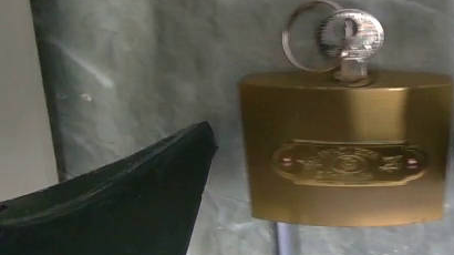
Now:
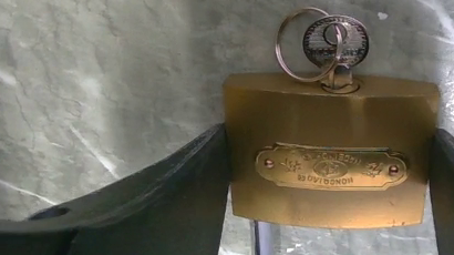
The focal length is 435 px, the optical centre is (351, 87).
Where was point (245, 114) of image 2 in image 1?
moved
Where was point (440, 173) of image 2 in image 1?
on the gripper
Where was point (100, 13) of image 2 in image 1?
[206, 19]
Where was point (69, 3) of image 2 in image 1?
[177, 8]
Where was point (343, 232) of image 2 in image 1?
[420, 245]
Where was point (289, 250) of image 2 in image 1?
out of view
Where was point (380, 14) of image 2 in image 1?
out of view
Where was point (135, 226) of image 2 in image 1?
on the gripper
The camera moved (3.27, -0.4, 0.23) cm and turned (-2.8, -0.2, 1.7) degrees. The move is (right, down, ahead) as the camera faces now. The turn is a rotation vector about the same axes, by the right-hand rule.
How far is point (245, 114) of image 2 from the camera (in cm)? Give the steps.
In image 1: it moved, so can't triangulate
Depth by eye ≈ 13.4 cm
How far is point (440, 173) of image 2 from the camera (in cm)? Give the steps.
In image 1: it moves with the camera, so can't triangulate
Depth by eye ≈ 12.6 cm
